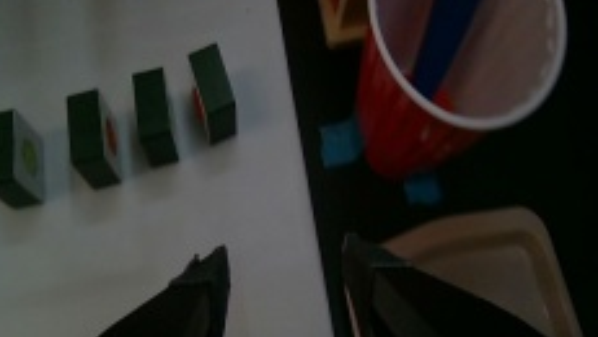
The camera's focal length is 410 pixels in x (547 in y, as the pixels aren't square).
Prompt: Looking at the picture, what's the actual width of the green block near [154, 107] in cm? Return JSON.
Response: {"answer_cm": 2.0}

